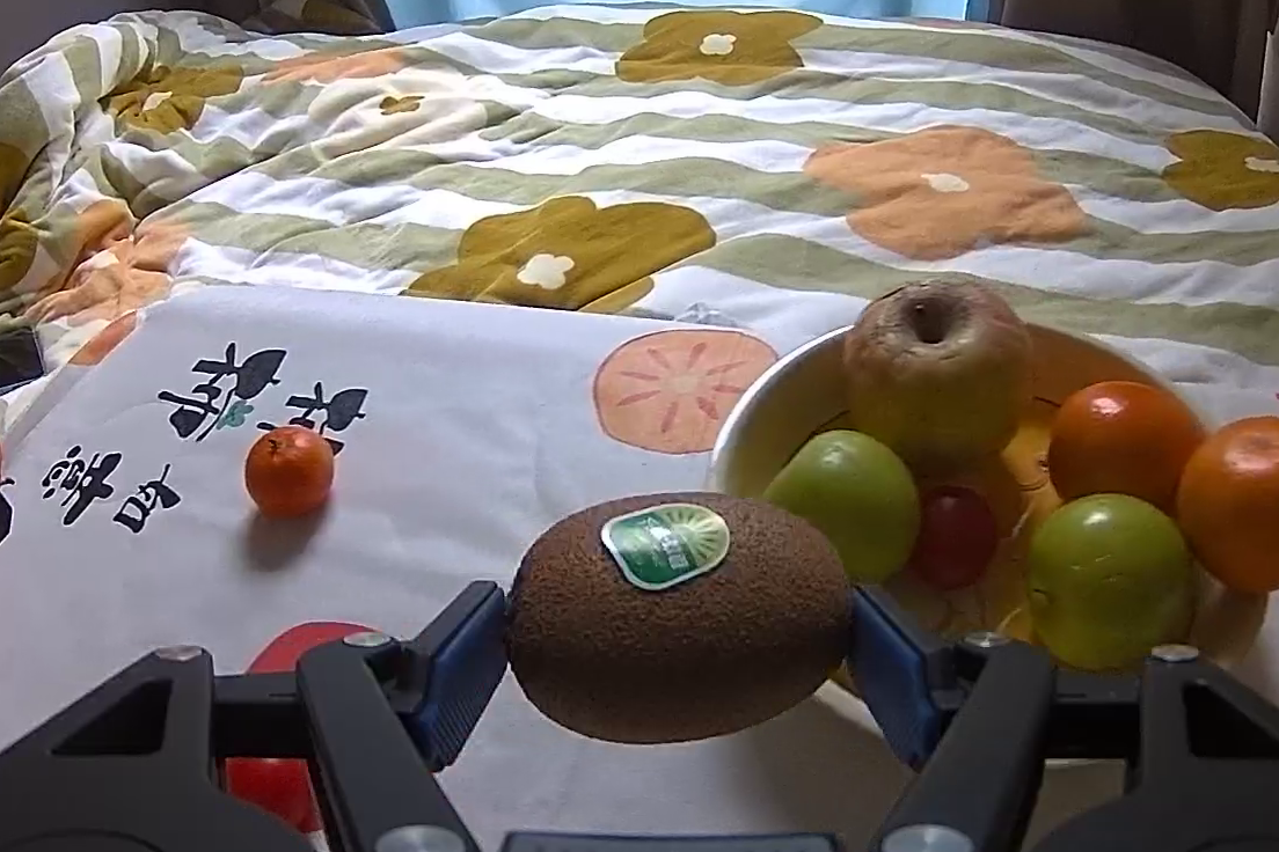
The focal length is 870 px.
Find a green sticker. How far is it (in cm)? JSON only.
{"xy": [663, 548], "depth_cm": 12.7}
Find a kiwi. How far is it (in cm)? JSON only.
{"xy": [702, 656], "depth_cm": 12.0}
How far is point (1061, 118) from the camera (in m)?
0.942
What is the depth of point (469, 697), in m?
0.111
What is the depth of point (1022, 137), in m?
0.916
